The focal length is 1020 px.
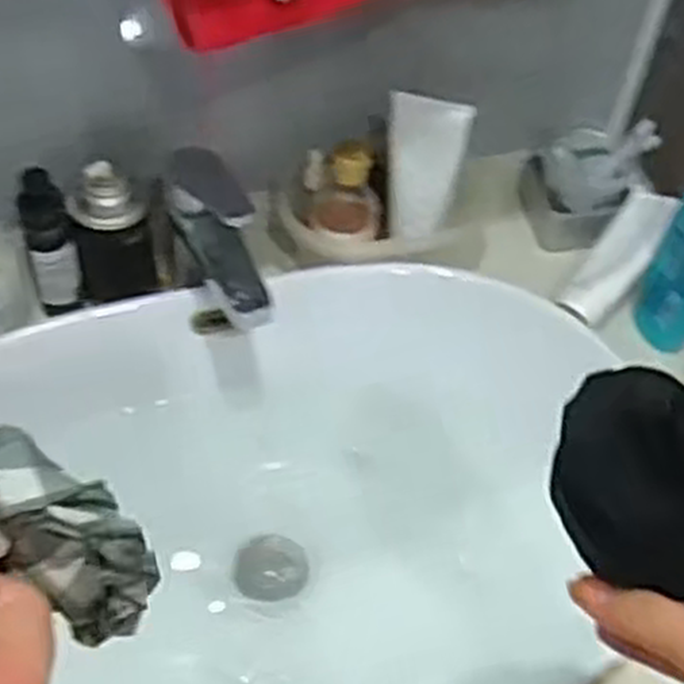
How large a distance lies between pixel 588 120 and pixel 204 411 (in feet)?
1.48

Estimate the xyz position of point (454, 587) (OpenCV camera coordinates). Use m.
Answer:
(0.085, 0.185, 0.761)

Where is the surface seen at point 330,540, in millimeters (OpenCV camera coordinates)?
(-9, 161, 821)

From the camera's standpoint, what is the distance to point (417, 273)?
848mm

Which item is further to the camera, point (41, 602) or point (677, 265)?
point (677, 265)

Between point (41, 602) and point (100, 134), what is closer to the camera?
point (41, 602)

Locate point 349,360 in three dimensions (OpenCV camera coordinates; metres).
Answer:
(0.006, 0.016, 0.845)

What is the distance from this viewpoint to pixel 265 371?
838 mm

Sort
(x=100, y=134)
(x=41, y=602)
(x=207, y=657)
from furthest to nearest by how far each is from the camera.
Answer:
1. (x=100, y=134)
2. (x=207, y=657)
3. (x=41, y=602)

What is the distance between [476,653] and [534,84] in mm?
513

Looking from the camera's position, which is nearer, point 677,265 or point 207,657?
point 207,657

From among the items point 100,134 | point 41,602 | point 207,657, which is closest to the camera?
point 41,602

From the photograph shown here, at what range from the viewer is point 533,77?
3.081 feet

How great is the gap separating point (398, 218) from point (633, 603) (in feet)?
1.72

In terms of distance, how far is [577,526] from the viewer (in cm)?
40.1

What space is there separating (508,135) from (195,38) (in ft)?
1.40

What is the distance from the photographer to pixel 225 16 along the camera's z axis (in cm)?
61.8

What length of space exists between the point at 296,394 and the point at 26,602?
46.2 cm

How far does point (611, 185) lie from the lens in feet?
3.04

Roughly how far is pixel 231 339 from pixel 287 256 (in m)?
0.14

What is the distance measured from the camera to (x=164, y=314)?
820 mm

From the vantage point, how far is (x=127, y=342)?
80.6 cm

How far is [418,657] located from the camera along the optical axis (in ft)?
2.39
